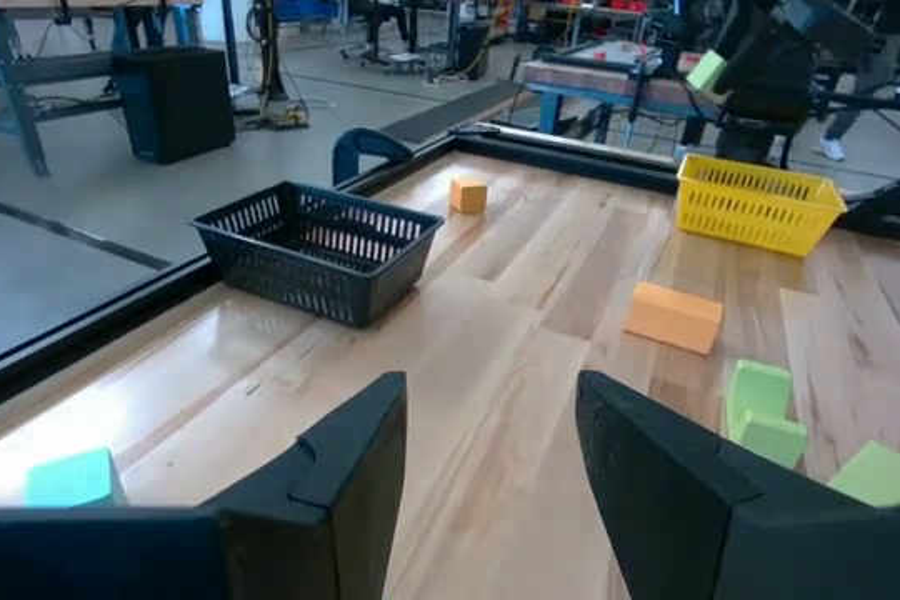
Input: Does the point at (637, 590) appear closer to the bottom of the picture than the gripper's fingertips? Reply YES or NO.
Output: YES
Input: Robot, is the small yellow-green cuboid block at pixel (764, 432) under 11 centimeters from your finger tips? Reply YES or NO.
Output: NO
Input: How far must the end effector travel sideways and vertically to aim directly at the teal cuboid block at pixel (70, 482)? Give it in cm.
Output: 16.4 left, then 8.6 down
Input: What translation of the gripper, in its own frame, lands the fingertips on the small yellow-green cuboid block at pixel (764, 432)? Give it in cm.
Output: 15.3 right, then 10.3 down, then 14.4 forward
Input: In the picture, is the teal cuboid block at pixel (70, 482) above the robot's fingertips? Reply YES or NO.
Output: NO
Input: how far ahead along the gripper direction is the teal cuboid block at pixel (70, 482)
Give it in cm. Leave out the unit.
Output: 8.2
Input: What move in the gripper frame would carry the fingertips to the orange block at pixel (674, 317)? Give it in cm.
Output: 14.6 right, then 8.2 down, then 25.7 forward
